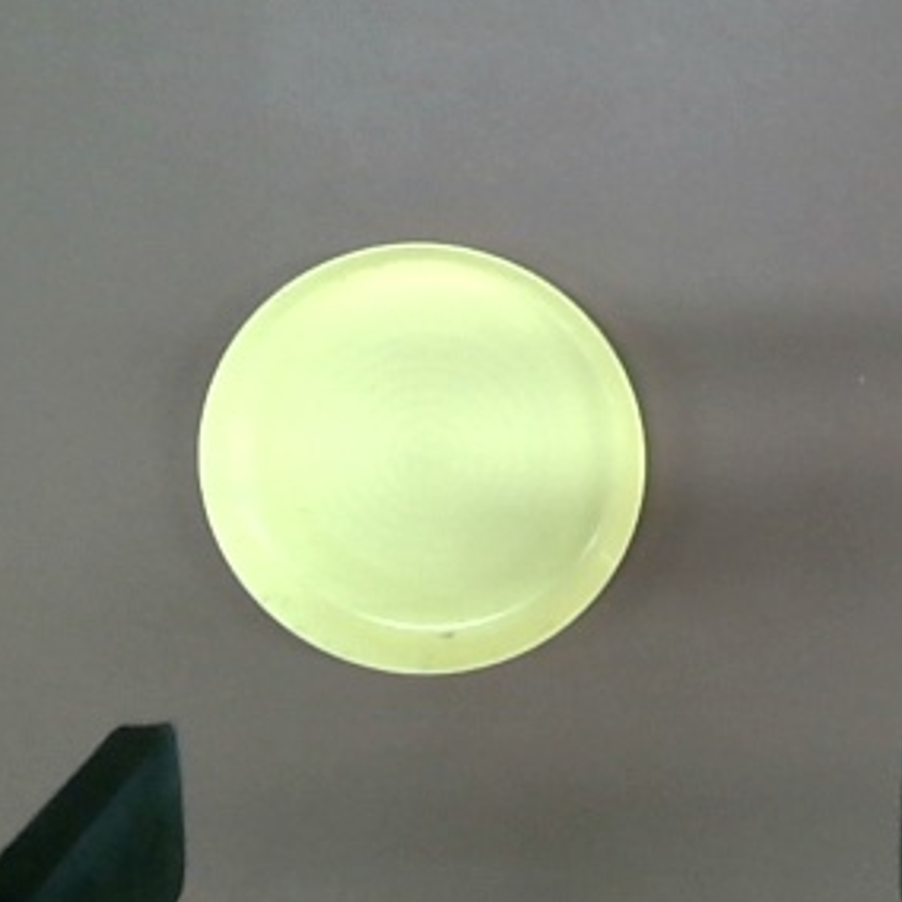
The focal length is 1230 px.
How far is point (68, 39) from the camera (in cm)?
50.0
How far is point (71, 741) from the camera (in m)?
0.55
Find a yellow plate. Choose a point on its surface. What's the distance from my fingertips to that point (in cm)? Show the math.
Where the fingertips would meet: pixel (552, 760), depth ≈ 16.4 cm
Yellow plate: pixel (424, 443), depth ≈ 52.7 cm
Forward = object depth − fingertip depth = 52.7 − 16.4 = 36.3 cm
Right of the fingertips ≈ -7.9 cm
Down from the fingertips ≈ -0.4 cm
Total distance = √(forward² + right² + down²) = √(36.3² + (-7.9)² + (-0.4)²) = 37.2 cm
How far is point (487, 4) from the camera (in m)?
0.50
